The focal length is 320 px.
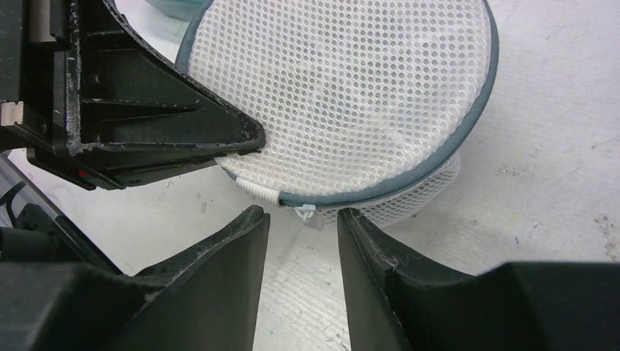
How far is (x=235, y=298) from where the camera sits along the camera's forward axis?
8.6 centimetres

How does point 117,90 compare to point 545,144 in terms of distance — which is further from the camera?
point 545,144

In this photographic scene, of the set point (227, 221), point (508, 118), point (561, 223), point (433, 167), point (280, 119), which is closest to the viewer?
point (433, 167)

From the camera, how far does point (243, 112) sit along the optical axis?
0.168m

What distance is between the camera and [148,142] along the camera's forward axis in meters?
0.147

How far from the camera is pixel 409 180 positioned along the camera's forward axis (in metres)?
0.143

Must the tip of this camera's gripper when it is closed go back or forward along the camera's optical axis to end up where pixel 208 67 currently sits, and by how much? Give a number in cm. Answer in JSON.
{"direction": "forward", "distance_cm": 2.0}

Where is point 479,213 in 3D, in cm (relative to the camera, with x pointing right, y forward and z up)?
(12.8, 23.5, -2.8)

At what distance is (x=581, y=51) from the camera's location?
24.3cm

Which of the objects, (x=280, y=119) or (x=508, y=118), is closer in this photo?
(x=280, y=119)

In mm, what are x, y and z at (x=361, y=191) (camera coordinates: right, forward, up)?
(25, 146, -8)

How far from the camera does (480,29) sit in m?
0.154

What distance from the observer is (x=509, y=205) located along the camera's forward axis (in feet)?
0.751

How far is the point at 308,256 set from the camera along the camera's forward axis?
27.5cm

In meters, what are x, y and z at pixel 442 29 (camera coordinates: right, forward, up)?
(0.069, 0.161, 0.075)

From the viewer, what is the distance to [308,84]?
6.72 inches

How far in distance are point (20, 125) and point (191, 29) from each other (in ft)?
0.319

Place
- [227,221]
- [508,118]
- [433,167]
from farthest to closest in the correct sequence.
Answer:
[227,221]
[508,118]
[433,167]

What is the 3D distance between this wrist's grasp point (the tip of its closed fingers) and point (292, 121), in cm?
5.0

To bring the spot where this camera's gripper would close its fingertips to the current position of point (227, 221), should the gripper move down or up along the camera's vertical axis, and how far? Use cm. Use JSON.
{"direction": "down", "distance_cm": 2.9}

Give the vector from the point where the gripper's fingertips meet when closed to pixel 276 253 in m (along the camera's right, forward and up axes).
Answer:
(-0.025, 0.138, -0.053)

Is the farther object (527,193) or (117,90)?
(527,193)

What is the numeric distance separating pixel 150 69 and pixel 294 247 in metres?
0.185

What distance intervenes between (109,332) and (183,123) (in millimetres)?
128

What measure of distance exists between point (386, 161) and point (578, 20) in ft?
0.783

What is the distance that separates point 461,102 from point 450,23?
0.153 feet
